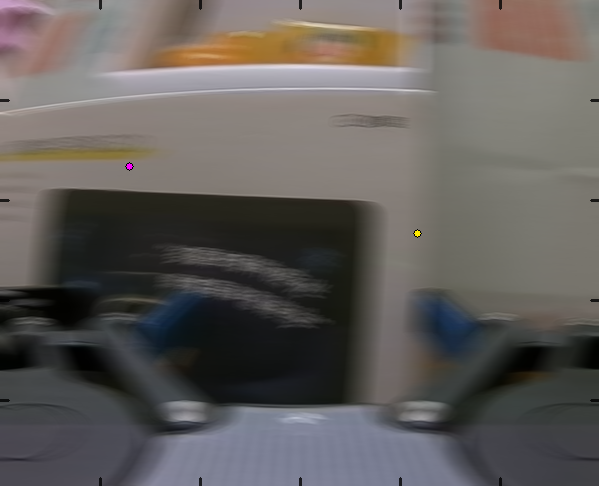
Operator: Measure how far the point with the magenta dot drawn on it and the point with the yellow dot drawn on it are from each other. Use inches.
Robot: 4.5 in or so.
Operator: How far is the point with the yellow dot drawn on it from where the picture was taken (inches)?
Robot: Somewhere near 5.1 in.
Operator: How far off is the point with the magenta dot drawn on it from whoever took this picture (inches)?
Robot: It's about 5.9 in away.
